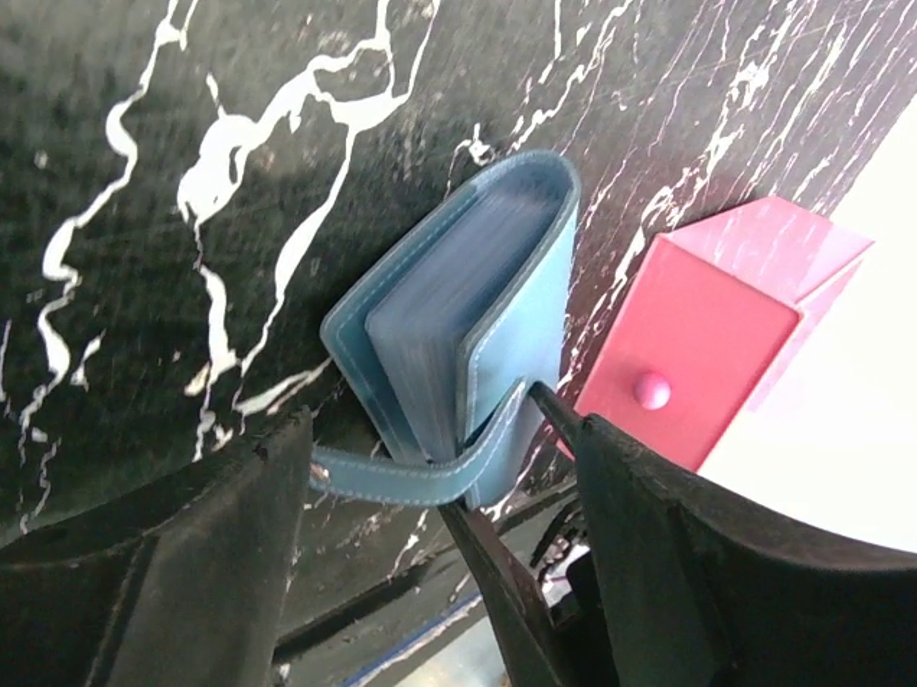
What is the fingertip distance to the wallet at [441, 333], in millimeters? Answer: Approx. 21 mm.
